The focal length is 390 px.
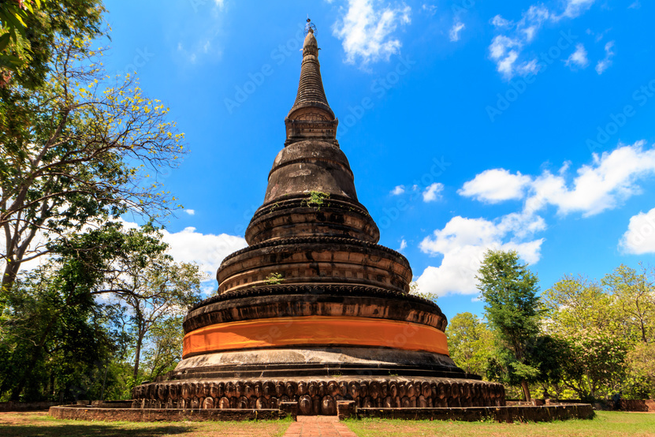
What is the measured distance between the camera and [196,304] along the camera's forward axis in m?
14.2

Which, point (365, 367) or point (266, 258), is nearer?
point (365, 367)

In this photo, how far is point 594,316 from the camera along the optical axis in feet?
97.4

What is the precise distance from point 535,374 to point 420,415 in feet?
54.0

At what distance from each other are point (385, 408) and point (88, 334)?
767 inches

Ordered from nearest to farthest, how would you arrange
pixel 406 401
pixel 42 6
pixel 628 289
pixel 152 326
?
pixel 42 6
pixel 406 401
pixel 152 326
pixel 628 289

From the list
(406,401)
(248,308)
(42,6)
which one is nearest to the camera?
(42,6)

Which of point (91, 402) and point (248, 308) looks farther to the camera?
point (91, 402)

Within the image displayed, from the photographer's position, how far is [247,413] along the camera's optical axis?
8528mm

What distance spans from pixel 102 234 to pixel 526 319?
967 inches

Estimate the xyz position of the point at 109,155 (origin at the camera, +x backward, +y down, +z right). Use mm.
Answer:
(-10590, -1725, -6004)

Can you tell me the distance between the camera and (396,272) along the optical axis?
16.4 metres

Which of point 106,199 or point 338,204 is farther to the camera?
point 338,204

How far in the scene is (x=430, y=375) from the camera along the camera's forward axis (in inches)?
477

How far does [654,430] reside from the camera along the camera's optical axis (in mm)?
9083

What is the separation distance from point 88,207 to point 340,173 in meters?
13.4

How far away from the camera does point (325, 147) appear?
20662 millimetres

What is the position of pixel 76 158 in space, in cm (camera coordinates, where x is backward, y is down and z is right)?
(-1053, -166, -690)

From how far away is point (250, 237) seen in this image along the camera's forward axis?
18.5 m

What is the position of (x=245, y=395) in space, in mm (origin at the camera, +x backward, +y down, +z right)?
(-9927, 4578, -2127)

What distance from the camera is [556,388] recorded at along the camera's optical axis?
104 ft

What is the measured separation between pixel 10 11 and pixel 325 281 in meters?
11.6

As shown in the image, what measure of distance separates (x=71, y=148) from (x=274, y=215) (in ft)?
26.2
